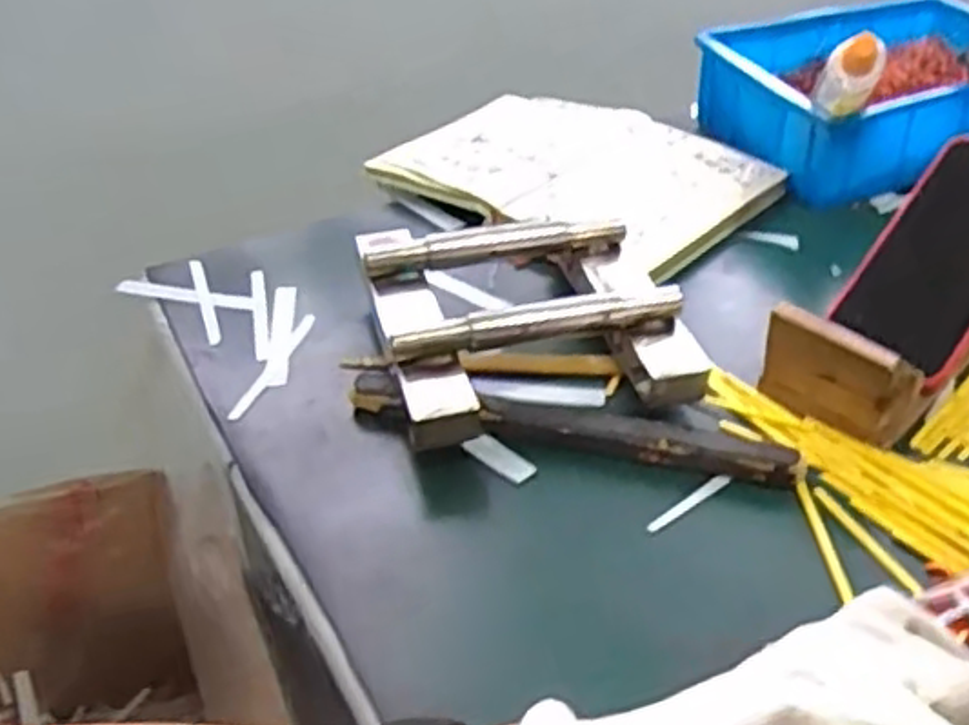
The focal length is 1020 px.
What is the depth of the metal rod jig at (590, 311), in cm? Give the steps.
Edges: (379, 351), (683, 297)
Real span ≈ 19.6 cm
Apparent span = √((683 − 379)² + (351 − 297)²) = 309 px
Depth = focal length × real span ÷ apparent span = 1020 × 19.6 ÷ 309 = 64.7 cm
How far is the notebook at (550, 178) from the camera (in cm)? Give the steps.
Edges: (366, 162), (785, 178)
Real span ≈ 34.7 cm
Apparent span = √((785 − 366)² + (178 − 162)²) = 419 px
Depth = focal length × real span ÷ apparent span = 1020 × 34.7 ÷ 419 = 84.5 cm
